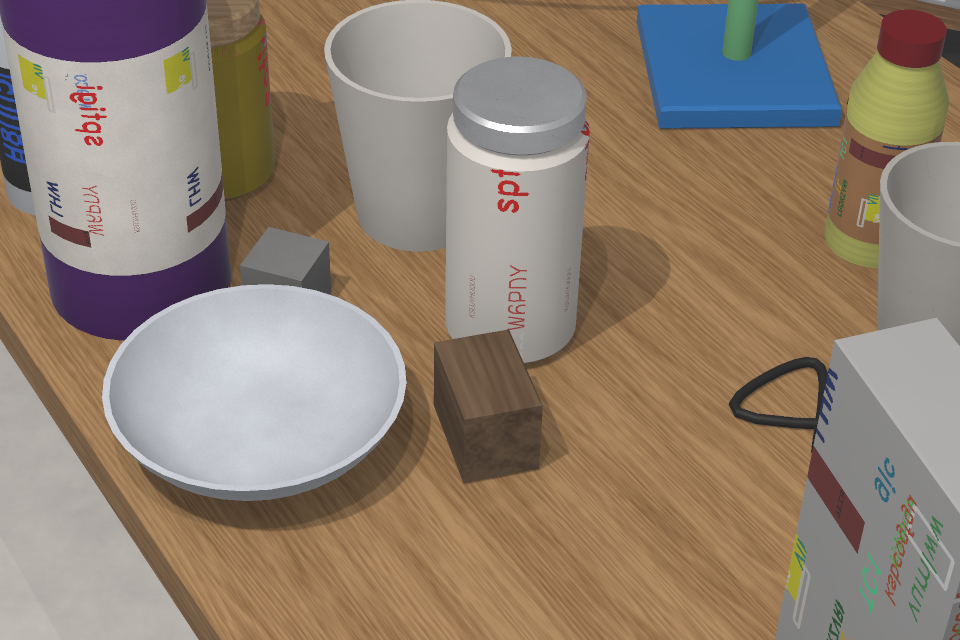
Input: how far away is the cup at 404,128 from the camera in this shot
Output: 848 mm
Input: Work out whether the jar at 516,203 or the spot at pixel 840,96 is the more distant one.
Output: the spot at pixel 840,96
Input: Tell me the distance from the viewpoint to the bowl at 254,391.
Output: 825 mm
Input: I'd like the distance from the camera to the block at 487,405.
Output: 768 mm
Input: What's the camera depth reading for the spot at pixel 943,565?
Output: 553 mm
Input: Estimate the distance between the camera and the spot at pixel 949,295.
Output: 813 mm
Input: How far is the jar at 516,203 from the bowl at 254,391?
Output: 152 mm
